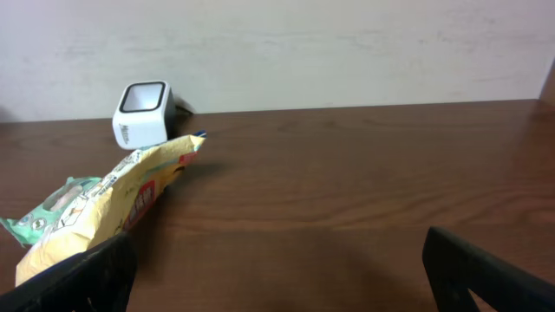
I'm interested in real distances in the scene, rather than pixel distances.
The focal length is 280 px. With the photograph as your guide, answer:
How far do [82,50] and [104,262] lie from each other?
2.073ft

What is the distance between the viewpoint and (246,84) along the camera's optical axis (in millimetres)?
592

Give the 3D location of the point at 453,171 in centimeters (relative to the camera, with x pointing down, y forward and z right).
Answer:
(2.3, 39.7, 25.4)

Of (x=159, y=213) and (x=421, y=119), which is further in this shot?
(x=421, y=119)

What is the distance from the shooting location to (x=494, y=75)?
0.581 meters

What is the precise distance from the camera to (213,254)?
0.969 ft

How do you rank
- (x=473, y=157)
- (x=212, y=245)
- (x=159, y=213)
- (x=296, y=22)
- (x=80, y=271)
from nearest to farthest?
(x=80, y=271)
(x=212, y=245)
(x=159, y=213)
(x=473, y=157)
(x=296, y=22)

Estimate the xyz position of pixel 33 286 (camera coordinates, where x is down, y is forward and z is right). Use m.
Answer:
(0.029, 0.060, -0.052)

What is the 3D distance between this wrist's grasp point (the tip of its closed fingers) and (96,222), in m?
0.195

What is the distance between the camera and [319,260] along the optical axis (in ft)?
0.924

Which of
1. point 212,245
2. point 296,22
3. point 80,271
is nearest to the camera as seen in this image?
point 80,271

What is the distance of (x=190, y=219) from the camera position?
342 millimetres

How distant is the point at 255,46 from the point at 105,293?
53.9 cm

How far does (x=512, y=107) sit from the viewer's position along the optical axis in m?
0.569

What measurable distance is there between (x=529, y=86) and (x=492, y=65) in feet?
0.340

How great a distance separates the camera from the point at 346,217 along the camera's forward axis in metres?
0.332

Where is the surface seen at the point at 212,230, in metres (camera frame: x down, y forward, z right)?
(0.088, 0.325, -0.073)

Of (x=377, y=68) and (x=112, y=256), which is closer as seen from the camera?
(x=112, y=256)

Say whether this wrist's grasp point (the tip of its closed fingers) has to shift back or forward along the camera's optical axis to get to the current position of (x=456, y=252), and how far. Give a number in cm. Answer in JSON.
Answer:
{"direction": "back", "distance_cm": 1.7}

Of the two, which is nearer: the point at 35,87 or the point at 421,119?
the point at 421,119

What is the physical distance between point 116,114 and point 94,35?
19.1 centimetres

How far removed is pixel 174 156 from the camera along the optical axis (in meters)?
0.334

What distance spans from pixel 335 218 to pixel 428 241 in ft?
0.799

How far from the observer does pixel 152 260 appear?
0.293 metres

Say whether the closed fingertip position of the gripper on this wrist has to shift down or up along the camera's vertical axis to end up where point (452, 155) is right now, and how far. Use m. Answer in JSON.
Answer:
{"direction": "up", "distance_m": 0.034}

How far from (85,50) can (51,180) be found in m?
0.280

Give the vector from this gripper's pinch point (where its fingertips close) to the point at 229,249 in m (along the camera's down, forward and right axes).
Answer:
(0.066, 0.206, -0.049)
